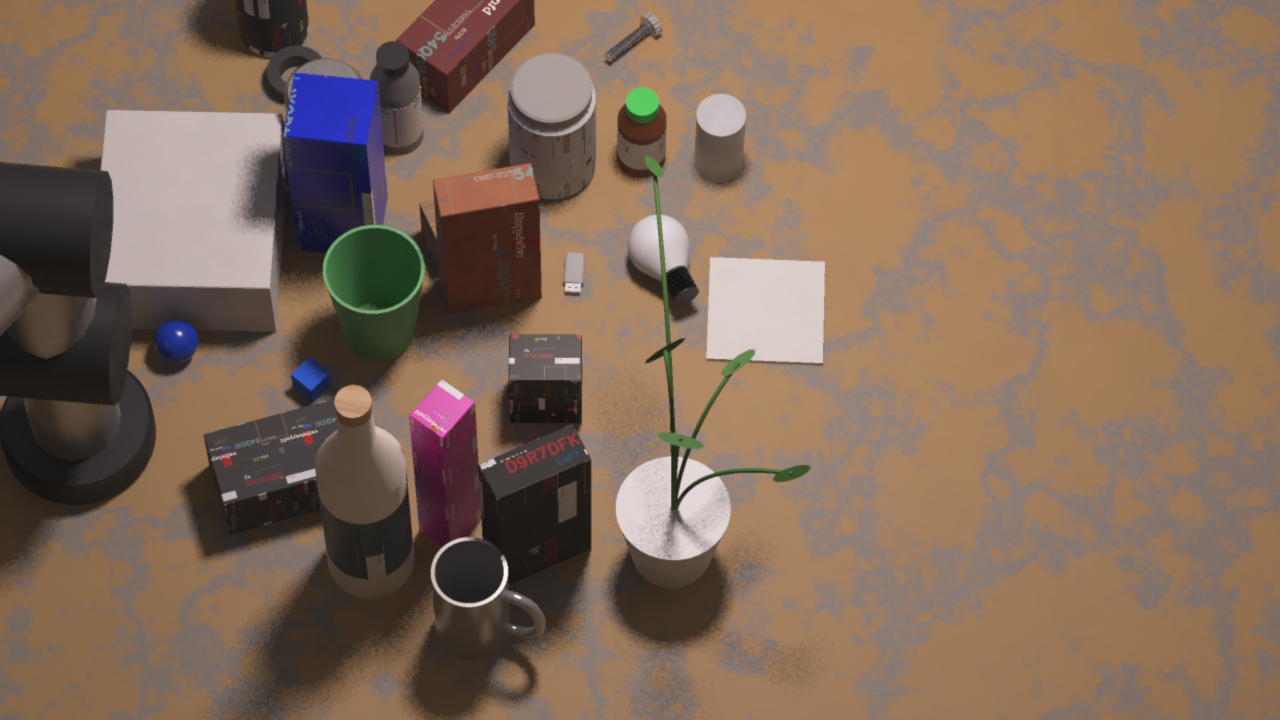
- camera-to-cylinder at (719, 137) distance (feet): 12
- the point at (354, 307) depth (from camera) (feet): 12
- depth of the ball at (176, 341) (feet): 12
- the box at (545, 378) distance from viewpoint (feet): 12
- the bottle at (364, 501) range from camera (feet): 11
- camera range to the point at (421, 226) (feet): 12
